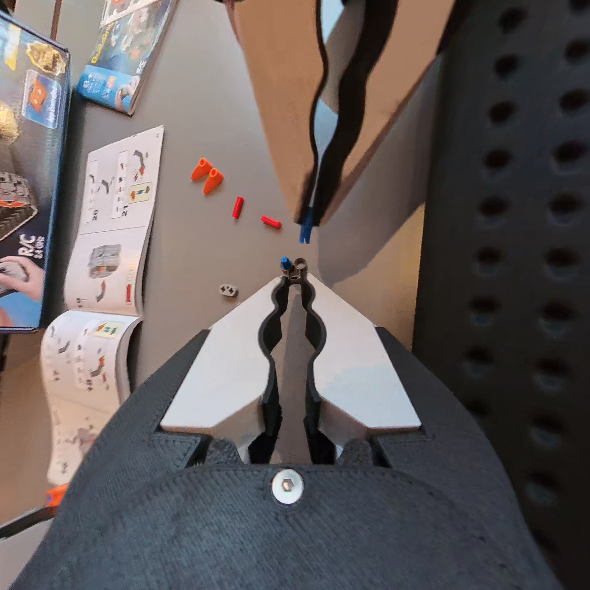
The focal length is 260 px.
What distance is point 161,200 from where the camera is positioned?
0.25m

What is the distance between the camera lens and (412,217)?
15.1 centimetres

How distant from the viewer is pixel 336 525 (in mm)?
44

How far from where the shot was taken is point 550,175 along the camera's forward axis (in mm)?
109

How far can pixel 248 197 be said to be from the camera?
20.5 cm

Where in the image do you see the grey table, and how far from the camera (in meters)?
[198, 99], 0.241 meters

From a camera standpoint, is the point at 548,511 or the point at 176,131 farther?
the point at 176,131

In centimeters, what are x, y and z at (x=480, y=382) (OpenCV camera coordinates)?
(7.9, 3.8, 11.1)

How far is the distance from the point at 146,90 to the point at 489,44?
301 mm

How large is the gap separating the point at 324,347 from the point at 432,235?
87 mm

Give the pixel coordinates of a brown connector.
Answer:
[296, 270]

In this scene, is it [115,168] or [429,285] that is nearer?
[429,285]

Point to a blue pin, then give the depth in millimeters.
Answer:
[304,230], 116 millimeters

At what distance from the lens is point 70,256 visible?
311mm

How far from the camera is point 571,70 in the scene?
0.11 metres

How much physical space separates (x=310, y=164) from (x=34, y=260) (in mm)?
338

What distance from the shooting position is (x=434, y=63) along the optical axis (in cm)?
15.6

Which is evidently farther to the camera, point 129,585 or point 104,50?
point 104,50

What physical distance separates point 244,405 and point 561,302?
0.12m

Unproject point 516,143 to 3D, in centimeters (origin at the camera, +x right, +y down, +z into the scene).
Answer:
(9.6, -6.5, 11.5)
